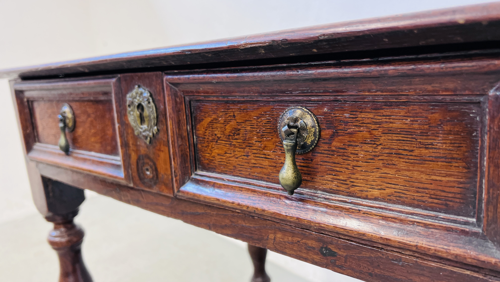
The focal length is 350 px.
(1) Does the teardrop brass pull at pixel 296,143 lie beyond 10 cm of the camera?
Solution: Yes
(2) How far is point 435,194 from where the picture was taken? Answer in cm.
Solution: 23.7
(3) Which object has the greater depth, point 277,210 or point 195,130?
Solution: point 195,130
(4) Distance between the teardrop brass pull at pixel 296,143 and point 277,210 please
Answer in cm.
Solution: 6.4
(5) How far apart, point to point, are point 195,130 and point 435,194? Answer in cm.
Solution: 21.2
